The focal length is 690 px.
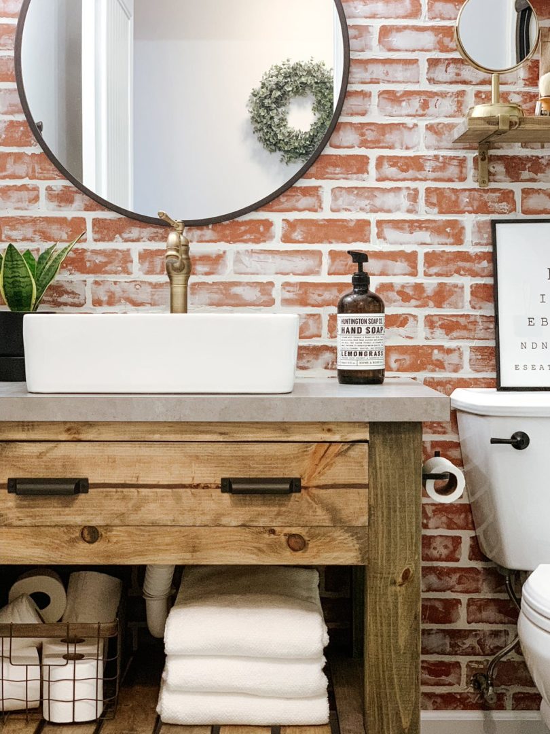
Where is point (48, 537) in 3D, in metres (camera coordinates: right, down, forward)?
(-0.38, 0.28, 1.15)

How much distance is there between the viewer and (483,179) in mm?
1602

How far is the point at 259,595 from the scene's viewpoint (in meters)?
1.29

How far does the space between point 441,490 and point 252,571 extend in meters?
0.41

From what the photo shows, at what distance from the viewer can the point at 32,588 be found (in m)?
1.45

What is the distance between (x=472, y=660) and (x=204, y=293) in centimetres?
107

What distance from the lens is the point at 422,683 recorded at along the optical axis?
1643 mm

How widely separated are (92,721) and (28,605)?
25 cm

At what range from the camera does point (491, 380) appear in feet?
5.35

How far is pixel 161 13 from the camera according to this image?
1.58 m

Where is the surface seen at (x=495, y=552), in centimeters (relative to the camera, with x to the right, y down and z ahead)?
(48, 40, 151)

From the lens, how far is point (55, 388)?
3.93 ft

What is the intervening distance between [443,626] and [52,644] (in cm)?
89

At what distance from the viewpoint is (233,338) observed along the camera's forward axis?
1190 millimetres

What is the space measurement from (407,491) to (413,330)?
0.57 m

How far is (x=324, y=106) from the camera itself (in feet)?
5.24

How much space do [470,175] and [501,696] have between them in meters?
1.24

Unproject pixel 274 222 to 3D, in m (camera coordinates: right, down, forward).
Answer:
(0.00, -0.34, 1.62)

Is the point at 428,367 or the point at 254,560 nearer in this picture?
the point at 254,560

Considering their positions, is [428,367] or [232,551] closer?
[232,551]

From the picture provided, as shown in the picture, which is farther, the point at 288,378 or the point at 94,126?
the point at 94,126
